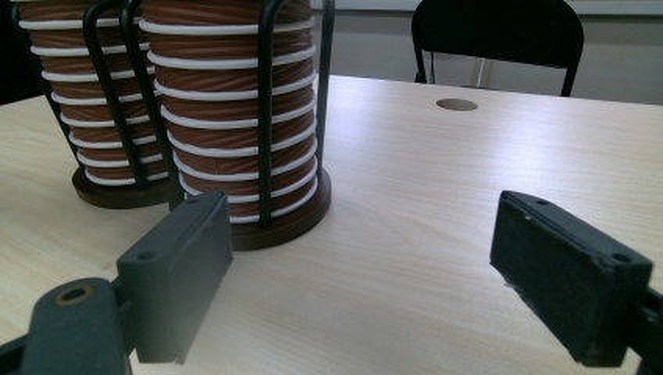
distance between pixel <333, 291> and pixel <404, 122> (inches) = 10
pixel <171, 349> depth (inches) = 3
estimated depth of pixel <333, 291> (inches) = 7
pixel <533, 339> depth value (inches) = 6
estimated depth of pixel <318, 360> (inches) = 5
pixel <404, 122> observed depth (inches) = 15
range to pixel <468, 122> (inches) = 15
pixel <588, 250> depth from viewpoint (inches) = 3
